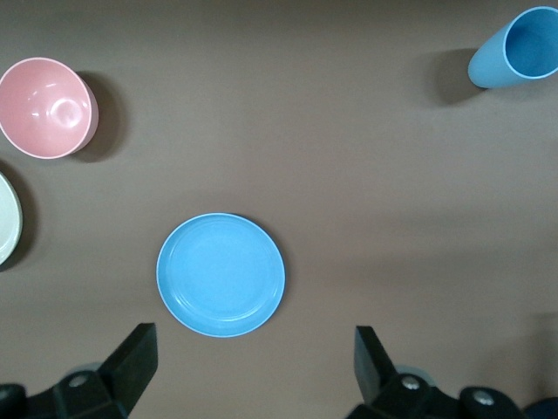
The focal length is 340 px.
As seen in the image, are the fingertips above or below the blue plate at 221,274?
Below.
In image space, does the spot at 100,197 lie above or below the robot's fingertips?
Above.
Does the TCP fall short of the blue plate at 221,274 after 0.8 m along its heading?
No.
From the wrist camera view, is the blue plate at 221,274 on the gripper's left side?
Yes.
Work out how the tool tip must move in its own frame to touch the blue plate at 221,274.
Left 0.082 m, down 0.085 m and forward 0.369 m.
